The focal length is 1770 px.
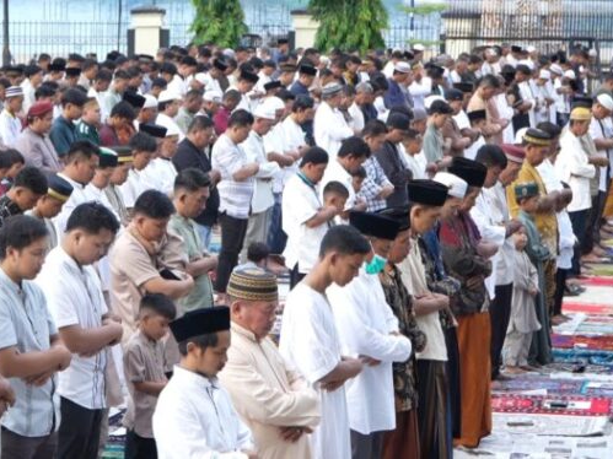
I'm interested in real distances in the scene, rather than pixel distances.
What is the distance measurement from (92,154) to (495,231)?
9.22ft

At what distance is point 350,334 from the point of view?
8.89 metres

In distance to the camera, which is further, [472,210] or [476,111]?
[476,111]

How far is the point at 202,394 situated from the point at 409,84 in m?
16.3

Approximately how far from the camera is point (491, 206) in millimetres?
12543

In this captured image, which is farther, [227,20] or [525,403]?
[227,20]

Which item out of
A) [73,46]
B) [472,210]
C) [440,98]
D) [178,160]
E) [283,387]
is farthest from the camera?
[73,46]

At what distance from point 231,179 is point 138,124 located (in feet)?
4.62

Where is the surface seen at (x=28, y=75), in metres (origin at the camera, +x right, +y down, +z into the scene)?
(-3.19, -1.77, 20.27)

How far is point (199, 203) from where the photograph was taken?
10412mm

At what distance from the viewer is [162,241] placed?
32.4 ft

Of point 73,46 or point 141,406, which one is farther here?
point 73,46

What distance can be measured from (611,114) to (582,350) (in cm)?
541

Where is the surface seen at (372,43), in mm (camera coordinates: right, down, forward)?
(1196, -3355, 31848)

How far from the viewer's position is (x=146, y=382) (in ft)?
29.1

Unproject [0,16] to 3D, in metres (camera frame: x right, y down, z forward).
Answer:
(-10.80, -7.52, 62.31)

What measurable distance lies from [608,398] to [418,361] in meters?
3.07

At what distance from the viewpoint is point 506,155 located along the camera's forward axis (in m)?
12.9

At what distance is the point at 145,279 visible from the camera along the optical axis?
950 cm

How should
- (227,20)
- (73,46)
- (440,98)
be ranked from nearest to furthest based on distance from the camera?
(440,98) → (227,20) → (73,46)

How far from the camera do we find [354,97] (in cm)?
1891

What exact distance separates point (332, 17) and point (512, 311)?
19.3 m

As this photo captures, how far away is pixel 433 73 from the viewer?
2329 centimetres
